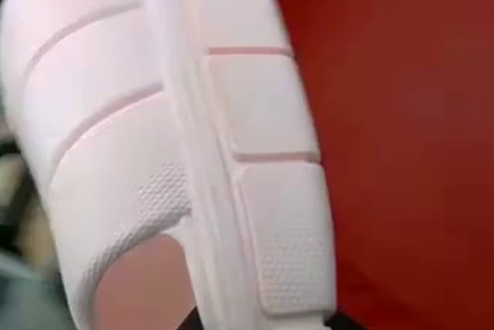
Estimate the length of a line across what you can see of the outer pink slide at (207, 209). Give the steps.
Real size ~ 5.4 cm
Edge pixels: (59, 254), (322, 175)
Size in pixels = sqrt((322 - 59)**2 + (254 - 175)**2) = 275 px
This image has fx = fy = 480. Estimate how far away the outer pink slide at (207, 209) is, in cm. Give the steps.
Depth = focal length * real size / size in pixels = 480 * 5.4 / 275 = 9.4 cm
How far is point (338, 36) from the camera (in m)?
0.471
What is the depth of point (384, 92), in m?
0.435
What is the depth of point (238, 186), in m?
0.081
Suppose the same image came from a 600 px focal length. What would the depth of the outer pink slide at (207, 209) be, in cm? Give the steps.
Depth = focal length * real size / size in pixels = 600 * 5.4 / 275 = 11.8 cm
